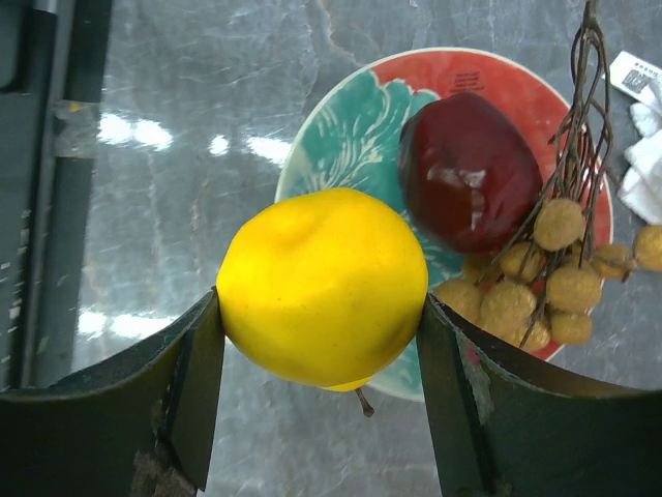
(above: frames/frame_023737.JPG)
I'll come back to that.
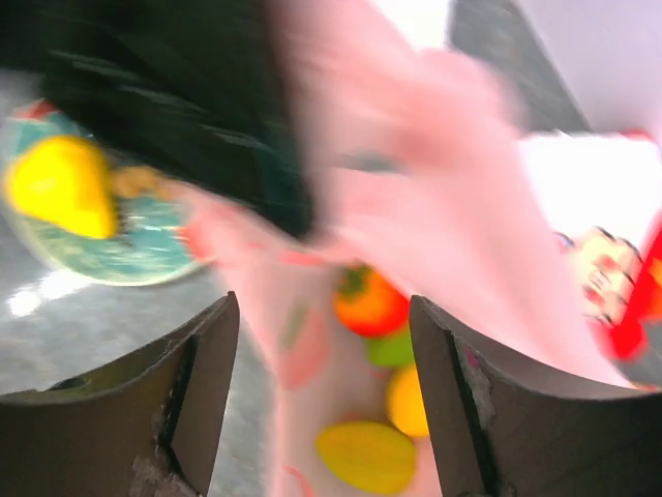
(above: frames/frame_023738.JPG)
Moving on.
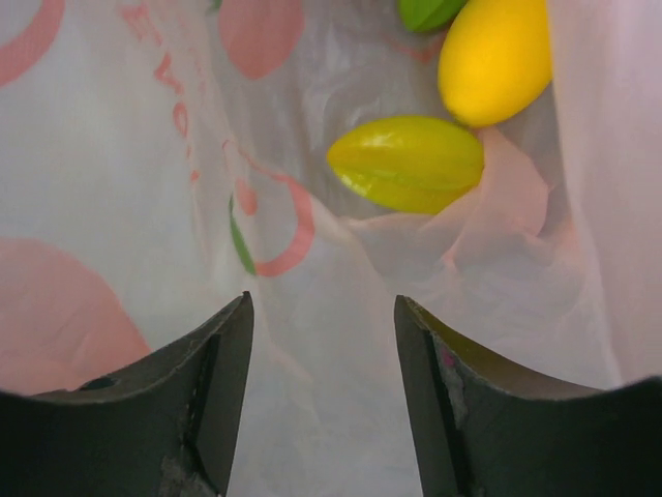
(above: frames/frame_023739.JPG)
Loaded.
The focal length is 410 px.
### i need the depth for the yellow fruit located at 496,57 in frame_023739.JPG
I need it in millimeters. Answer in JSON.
{"result_mm": 214}

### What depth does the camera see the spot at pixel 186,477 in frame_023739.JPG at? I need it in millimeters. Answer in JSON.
{"result_mm": 79}

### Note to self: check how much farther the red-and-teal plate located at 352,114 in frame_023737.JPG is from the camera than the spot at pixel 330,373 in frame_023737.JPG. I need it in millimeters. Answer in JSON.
{"result_mm": 119}

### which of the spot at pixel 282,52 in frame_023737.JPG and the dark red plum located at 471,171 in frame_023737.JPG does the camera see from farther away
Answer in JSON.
{"result": "spot at pixel 282,52 in frame_023737.JPG"}

